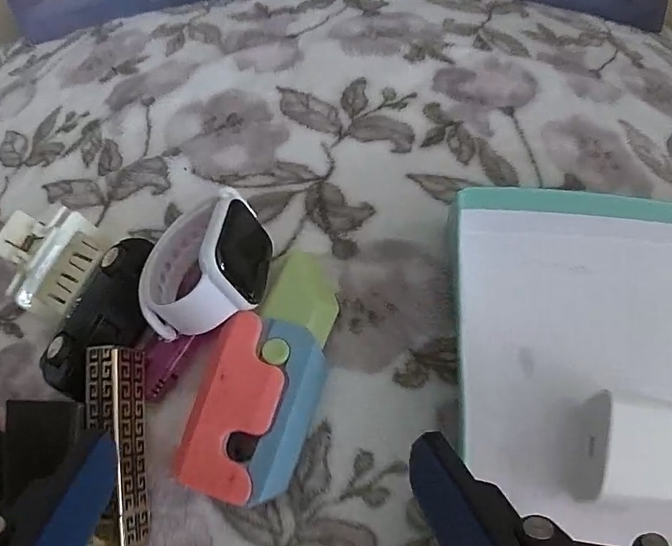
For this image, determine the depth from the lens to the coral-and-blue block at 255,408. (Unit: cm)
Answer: 15.2 cm
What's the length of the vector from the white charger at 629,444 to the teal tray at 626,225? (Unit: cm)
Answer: 10.9 cm
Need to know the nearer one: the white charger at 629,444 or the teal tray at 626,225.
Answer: the white charger
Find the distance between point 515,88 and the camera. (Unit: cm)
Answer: 24.8 cm
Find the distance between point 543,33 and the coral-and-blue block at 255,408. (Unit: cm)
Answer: 32.3 cm
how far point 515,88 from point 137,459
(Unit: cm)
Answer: 28.4 cm
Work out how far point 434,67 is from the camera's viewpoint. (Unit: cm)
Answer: 25.7 cm
